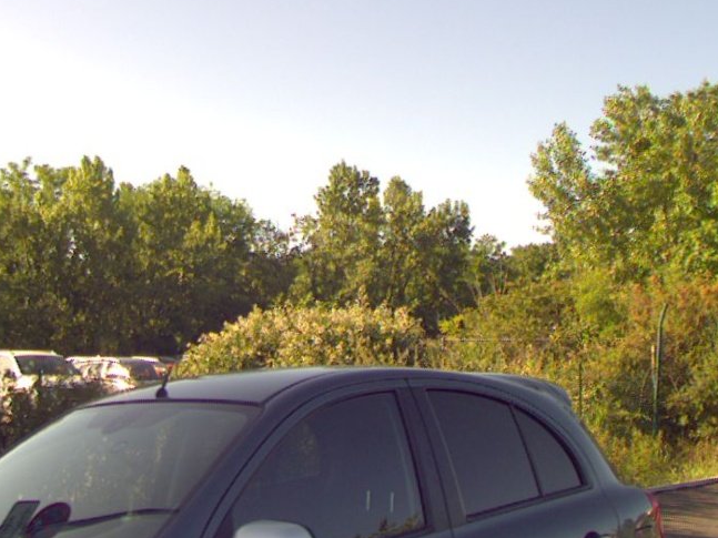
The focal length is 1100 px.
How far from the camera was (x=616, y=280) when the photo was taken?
3042 cm

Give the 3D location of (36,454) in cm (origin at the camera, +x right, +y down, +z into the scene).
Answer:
(-112, 62, 369)

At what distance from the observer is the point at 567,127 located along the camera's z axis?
38.0 m

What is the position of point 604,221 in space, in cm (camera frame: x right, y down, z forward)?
(772, -143, 3732)

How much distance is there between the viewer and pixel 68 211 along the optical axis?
77869mm

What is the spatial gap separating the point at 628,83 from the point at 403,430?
3995cm

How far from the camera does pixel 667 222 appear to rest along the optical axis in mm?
34641

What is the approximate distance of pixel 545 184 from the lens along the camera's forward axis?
38.4 meters

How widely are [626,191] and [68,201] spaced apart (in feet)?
164

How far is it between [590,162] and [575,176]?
30.8 inches

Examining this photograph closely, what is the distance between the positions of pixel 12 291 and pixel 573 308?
55.8m

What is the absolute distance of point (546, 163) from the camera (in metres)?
37.4

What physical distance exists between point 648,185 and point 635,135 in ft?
6.00

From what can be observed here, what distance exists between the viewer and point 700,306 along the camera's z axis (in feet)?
56.7

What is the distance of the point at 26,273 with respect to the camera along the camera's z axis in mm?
77142

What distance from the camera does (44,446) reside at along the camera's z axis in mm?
3806

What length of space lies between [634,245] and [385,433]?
1469 inches

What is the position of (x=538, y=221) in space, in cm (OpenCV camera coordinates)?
(577, -149, 3816)
